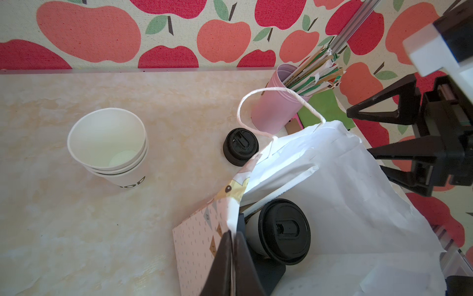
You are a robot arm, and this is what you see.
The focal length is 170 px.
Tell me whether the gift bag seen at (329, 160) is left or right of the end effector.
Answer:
right
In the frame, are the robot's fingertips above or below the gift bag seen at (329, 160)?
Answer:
Below
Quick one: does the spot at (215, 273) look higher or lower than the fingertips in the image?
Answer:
Lower
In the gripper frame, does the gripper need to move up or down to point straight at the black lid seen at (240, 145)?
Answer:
down
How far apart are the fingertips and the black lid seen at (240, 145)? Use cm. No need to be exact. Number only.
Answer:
32
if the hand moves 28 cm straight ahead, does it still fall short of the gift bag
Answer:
No
